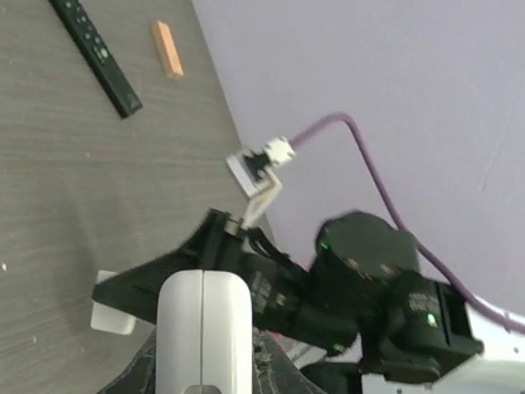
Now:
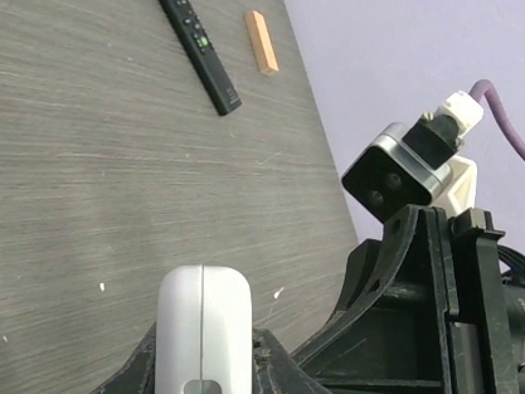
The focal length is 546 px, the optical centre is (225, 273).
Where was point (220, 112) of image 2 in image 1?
[122, 115]
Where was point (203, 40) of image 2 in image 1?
[103, 52]
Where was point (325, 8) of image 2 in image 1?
[232, 14]
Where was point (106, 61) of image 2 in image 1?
[7, 76]
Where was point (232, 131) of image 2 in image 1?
[135, 132]
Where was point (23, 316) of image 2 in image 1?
out of view
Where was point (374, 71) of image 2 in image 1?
[277, 71]
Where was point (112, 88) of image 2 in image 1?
[14, 100]
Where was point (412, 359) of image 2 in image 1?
hidden
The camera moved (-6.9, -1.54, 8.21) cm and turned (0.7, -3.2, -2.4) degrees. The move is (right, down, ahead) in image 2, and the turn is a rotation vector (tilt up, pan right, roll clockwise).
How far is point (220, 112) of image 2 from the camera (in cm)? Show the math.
In image 1: (122, 115)
Lens distortion: small
With the camera's turn undone = (122, 115) rotated by (-0.7, 3.2, 2.4) degrees = (160, 120)
Disparity in x = 160 - 220 = -60 px
Pixels from centre = 160 - 225 = -65 px
Depth = (focal length * move right - pixels from centre * move ahead) / disparity = (546 * (-6.9) - (-65) * 8.21) / (-60) = (-3767.4 - (-533.65)) / (-60) = -3233.75 / (-60) = 53.9 cm
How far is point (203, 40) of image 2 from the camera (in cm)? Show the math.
In image 1: (103, 52)
Lens distortion: small
With the camera's turn undone = (103, 52) rotated by (-0.7, 3.2, 2.4) degrees = (144, 58)
Disparity in x = 144 - 203 = -59 px
Pixels from centre = 144 - 225 = -81 px
Depth = (focal length * move right - pixels from centre * move ahead) / disparity = (546 * (-6.9) - (-81) * 8.21) / (-59) = (-3767.4 - (-665.01)) / (-59) = -3102.39 / (-59) = 52.6 cm
